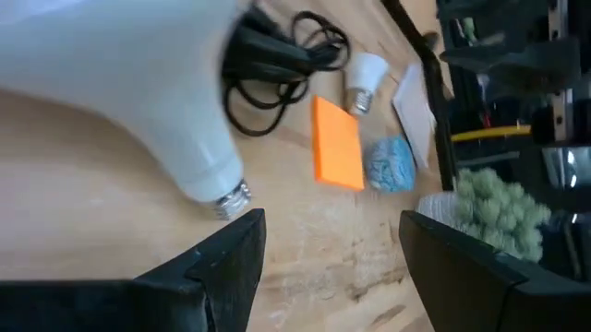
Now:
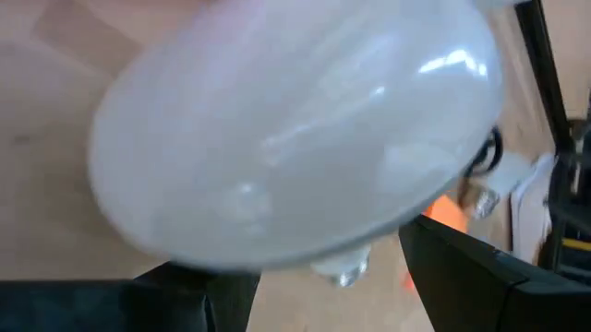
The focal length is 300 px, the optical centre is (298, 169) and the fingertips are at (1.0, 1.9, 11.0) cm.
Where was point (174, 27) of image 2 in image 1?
out of view
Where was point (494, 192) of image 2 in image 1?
[364, 88]
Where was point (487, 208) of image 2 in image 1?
[364, 102]
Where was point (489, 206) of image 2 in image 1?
[365, 99]
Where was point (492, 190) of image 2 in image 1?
[362, 87]
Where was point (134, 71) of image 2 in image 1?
out of view
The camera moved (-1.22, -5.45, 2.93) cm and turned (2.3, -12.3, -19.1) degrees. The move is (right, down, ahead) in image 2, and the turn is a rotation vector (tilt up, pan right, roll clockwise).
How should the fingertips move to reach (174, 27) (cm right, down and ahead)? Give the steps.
Same point in image 1: out of view, so can't triangulate
Depth by eye ≈ 10.3 cm
Right of the camera = (x - centre x) · depth / focal length = (174 - 298) · 10.3 / 300 = -4.3 cm
Down from the camera = (y - centre y) · depth / focal length = (27 - 169) · 10.3 / 300 = -4.9 cm
From the fingertips = (right, down, depth) - fingertips = (-4.3, -4.9, 10.3) - (1.0, 1.9, 11.0) = (-5.3, -6.8, -0.7) cm
Is that point where the fingertips would close? no
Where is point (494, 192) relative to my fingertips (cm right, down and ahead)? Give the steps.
Same point in image 1: (364, 88)
Lens distortion: small
With the camera's turn undone = (364, 88) rotated by (-2.3, 12.3, 19.1) degrees = (457, 133)
Disparity in y = 133 - 192 = -59 px
Pixels from centre = 133 - 169 = -36 px
Depth = (focal length · move down - pixels from centre · move ahead) / disparity = (300 · (-5.45) - (-36) · 2.93) / (-59) = (-1635 - (-105.48)) / (-59) = -1529.52 / (-59) = 25.9 cm
Right of the camera ≈ 17.2 cm
Down from the camera ≈ 2.0 cm
From the fingertips = (right, down, depth) - fingertips = (17.2, 2.0, 25.9) - (1.0, 1.9, 11.0) = (16.2, 0.1, 14.9) cm
Is that point where the fingertips would close? no
